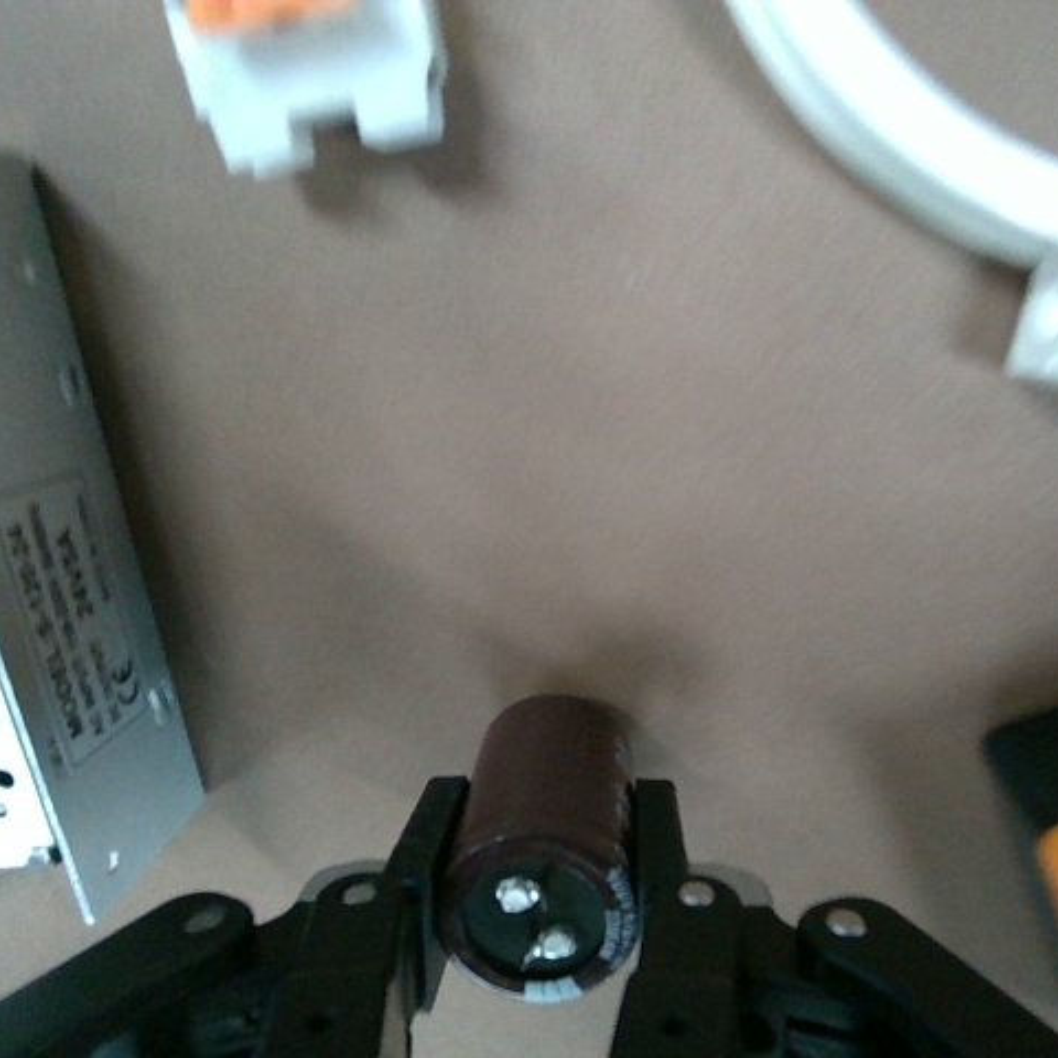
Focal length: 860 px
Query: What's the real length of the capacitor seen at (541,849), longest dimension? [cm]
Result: 5.3 centimetres
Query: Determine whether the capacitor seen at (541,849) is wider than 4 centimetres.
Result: Nope
